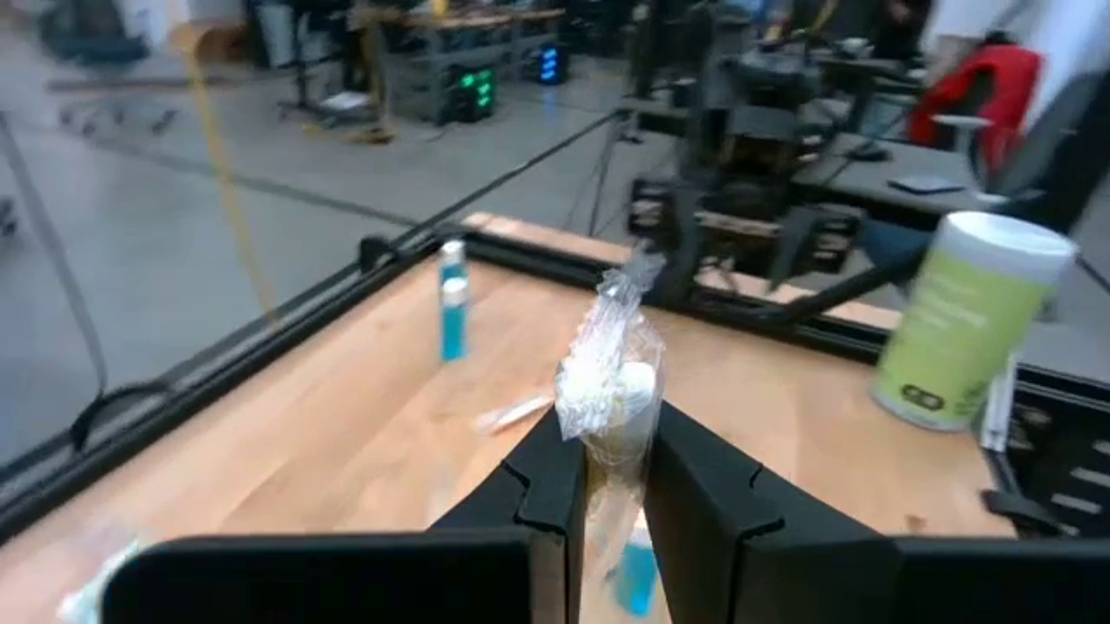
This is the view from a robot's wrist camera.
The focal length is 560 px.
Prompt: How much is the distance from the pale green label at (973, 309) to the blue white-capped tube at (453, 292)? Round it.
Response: I'd say 52cm.

